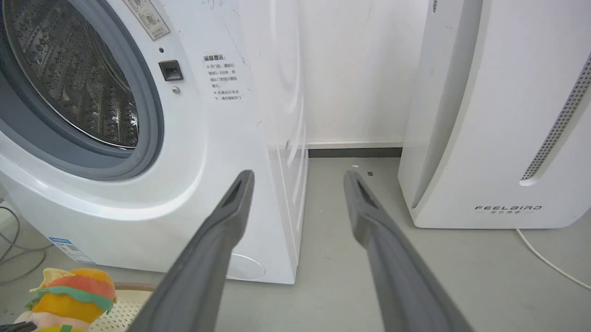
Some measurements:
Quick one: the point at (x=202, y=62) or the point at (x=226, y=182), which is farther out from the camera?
The point at (x=226, y=182)

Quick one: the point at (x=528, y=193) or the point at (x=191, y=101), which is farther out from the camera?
The point at (x=528, y=193)

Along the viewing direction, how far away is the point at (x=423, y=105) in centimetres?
Around 50.1 cm

